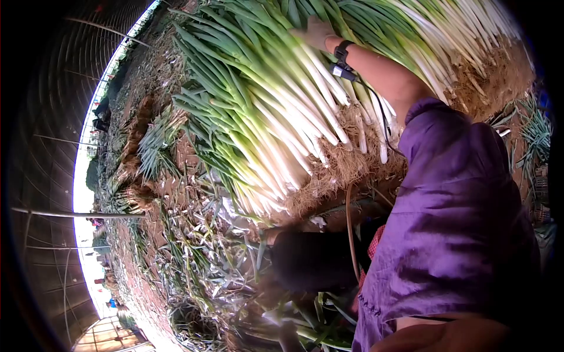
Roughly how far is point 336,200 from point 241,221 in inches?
25.32

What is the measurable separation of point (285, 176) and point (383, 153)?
377 mm

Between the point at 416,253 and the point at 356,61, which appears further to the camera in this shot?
the point at 356,61

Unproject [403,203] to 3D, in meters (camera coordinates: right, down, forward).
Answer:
(0.145, 0.032, 0.188)

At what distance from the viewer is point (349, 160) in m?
0.499

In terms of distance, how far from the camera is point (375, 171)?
679 millimetres

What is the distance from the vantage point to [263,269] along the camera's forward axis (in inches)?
41.91

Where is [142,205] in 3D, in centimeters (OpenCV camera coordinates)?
(-191.5, 37.3, 183.0)

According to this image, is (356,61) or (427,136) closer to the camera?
(427,136)

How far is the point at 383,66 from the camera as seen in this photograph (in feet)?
0.822

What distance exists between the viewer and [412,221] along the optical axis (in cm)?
18.2

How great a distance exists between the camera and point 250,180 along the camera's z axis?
815 mm

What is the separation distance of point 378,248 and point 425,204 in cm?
11.7

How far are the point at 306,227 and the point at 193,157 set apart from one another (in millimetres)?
1265

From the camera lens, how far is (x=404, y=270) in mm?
167

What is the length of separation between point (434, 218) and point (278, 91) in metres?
0.498

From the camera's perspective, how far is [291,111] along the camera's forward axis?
0.537m

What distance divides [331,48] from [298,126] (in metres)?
0.276

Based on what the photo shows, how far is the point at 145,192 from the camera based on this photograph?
189.7 centimetres

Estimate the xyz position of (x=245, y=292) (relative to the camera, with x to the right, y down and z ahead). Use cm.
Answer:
(-30.6, 87.5, 115.5)
